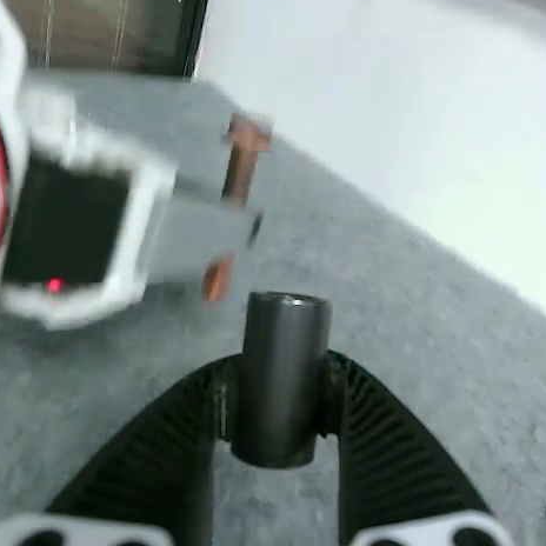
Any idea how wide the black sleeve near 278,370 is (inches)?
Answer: 0.8
